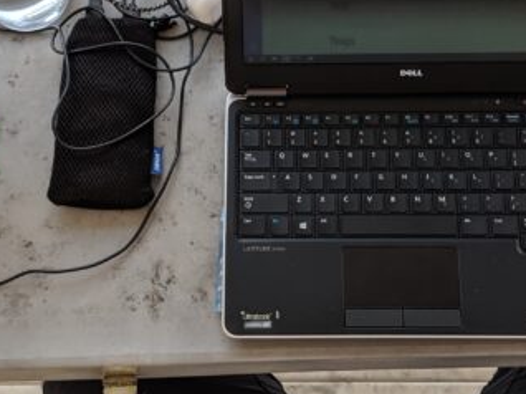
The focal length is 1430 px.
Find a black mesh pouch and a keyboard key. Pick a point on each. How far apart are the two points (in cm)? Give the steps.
Black mesh pouch: at (105, 116), depth ≈ 123.3 cm
Keyboard key: at (399, 225), depth ≈ 116.9 cm
Offset in the image plane ≈ 26.2 cm
Depth offset = 123.3 - 116.9 = 6.4 cm
Distance = √(offset in the image plane² + depth offset²) = √(26.2² + 6.4²) = 27.0 cm
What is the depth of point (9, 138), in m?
1.243
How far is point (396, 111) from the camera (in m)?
1.204
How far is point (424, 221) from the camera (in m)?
1.169
